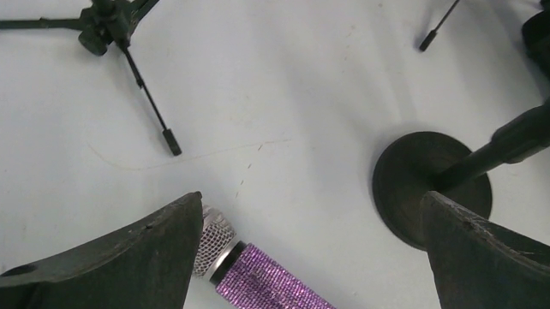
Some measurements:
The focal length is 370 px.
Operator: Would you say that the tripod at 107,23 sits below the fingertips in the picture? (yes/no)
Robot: no
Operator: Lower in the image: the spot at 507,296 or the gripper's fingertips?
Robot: the spot at 507,296
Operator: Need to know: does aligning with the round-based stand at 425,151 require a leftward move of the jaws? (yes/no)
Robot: no
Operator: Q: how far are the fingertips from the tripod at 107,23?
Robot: about 252 mm
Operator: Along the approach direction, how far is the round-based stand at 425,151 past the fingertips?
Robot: about 133 mm
